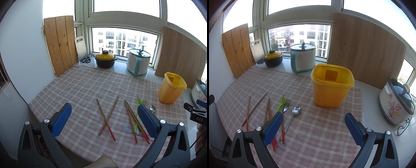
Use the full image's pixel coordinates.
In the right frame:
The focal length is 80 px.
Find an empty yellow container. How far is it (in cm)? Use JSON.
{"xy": [332, 86], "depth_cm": 22.8}
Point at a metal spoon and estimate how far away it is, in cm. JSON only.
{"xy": [295, 111], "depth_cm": 30.3}
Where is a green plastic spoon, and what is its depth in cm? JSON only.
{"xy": [280, 106], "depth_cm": 31.3}
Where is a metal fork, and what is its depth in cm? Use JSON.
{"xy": [286, 105], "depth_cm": 32.3}
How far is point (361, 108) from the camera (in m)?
0.317
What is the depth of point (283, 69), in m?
0.524
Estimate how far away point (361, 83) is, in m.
0.462
